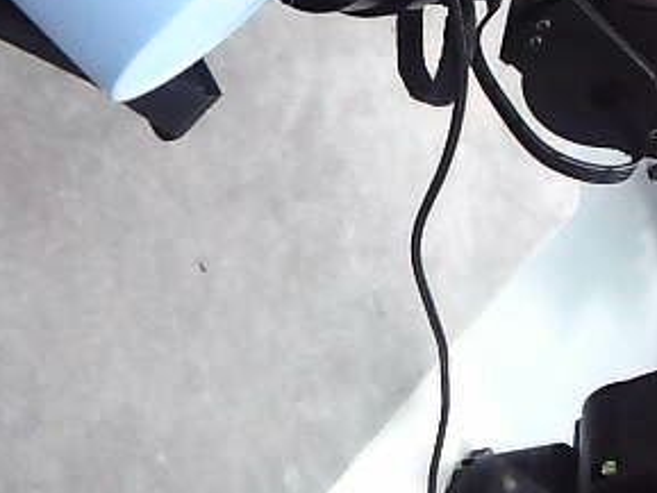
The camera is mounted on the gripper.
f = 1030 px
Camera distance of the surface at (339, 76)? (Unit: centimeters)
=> 63
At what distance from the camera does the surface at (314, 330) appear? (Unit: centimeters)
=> 54
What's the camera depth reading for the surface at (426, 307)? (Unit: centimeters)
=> 62
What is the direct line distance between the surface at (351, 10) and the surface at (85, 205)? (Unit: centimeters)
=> 16
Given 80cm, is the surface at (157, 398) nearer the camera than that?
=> yes
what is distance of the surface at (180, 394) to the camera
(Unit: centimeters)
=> 44
